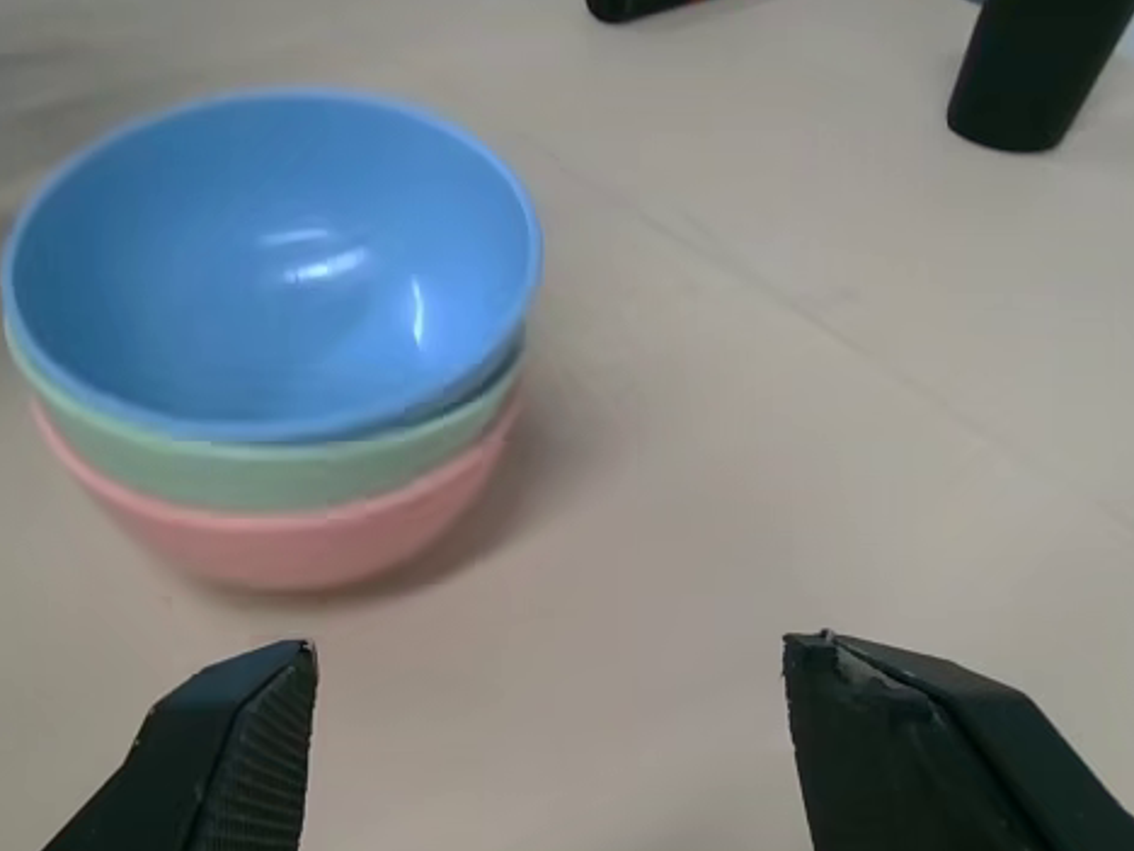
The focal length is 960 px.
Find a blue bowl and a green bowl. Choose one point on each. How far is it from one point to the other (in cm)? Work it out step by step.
Blue bowl: pixel (284, 265), depth ~ 29.8 cm
Green bowl: pixel (243, 478), depth ~ 21.1 cm
Gap across the image ~ 7.4 cm
Depth gap = 29.8 - 21.1 = 8.7 cm
Distance = sqrt(gap across the image**2 + depth gap**2) = sqrt(7.4**2 + 8.7**2) = 11.4 cm
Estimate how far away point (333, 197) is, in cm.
29.3
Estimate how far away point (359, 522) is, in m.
0.226
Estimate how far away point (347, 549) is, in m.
0.234
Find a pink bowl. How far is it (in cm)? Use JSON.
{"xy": [362, 539], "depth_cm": 23.2}
